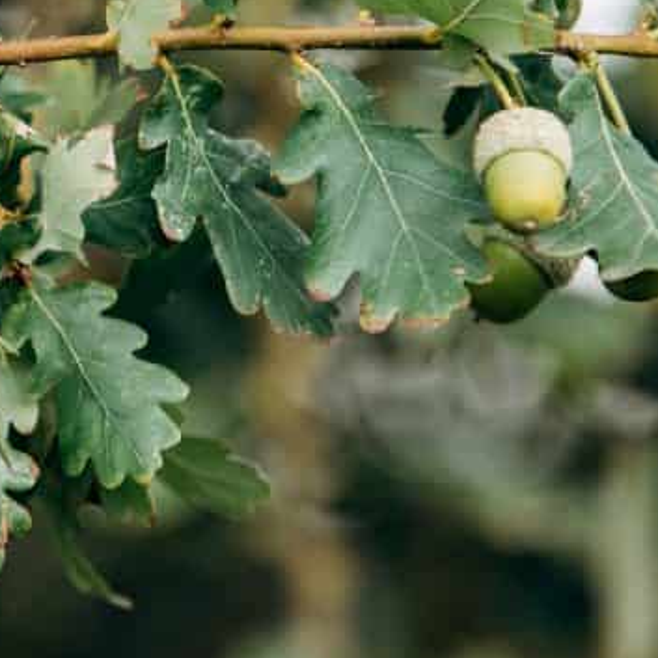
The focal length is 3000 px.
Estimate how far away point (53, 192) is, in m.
0.539
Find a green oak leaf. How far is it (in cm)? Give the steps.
Position in the image: (381, 205)
Opposite edges: (301, 62), (442, 319)
Apparent span = √((442 - 301)² + (319 - 62)²) = 293 px
Real span ≈ 5.4 cm
Distance from the camera = focal length × real span / apparent span = 3000 × 5.4 / 293 = 55.3 cm
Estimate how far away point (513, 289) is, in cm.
58.3
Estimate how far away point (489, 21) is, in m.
0.536
